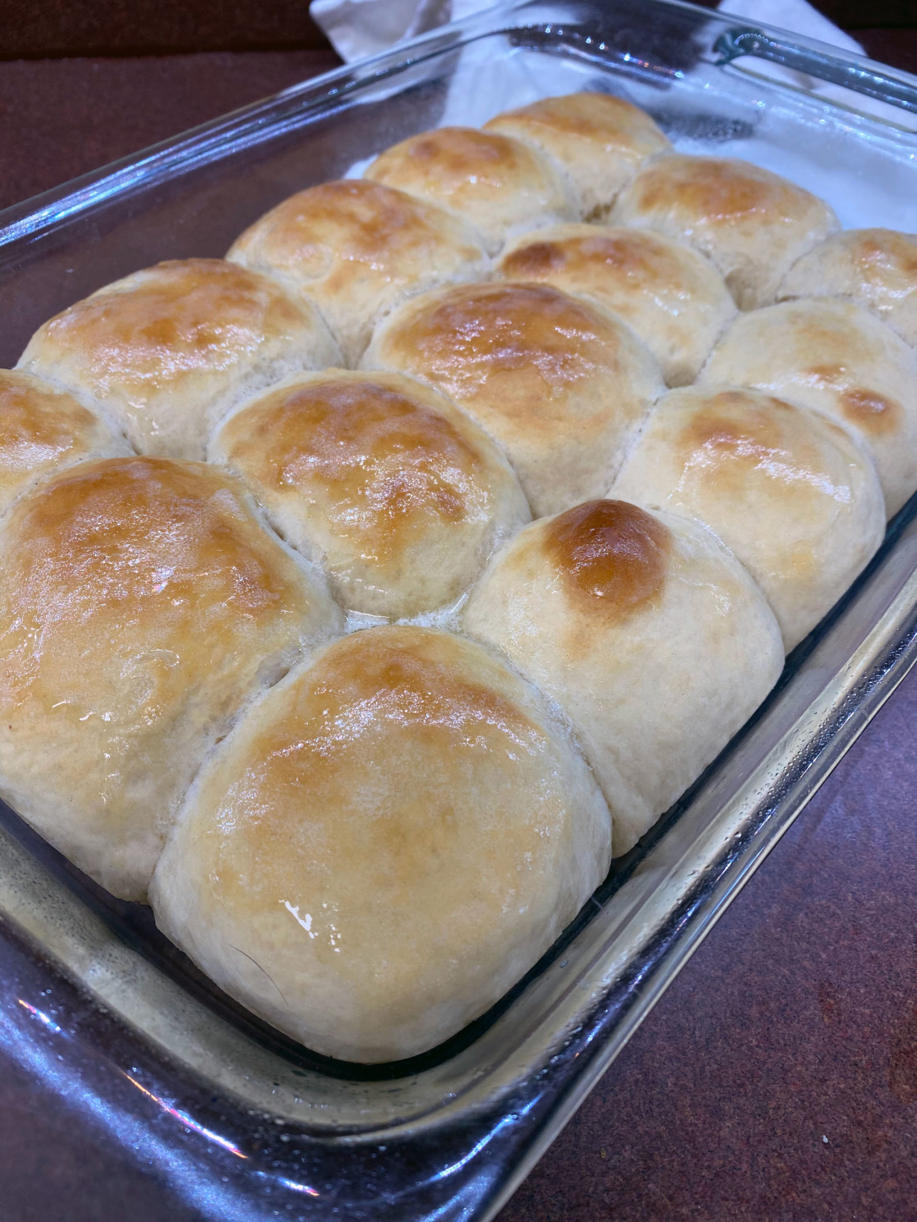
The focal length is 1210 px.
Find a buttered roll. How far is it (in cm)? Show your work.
Location: (385, 845)
Edges: (213, 977), (554, 713)
Apparent size = sqrt((554 - 213)^2 + (977 - 713)^2) = 431 px
Real size ≈ 6.6 cm
Distance = focal length * real size / apparent size = 1210 * 6.6 / 431 = 18.5 cm
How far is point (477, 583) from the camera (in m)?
0.23
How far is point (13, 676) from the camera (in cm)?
19.8
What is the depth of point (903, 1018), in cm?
21.5
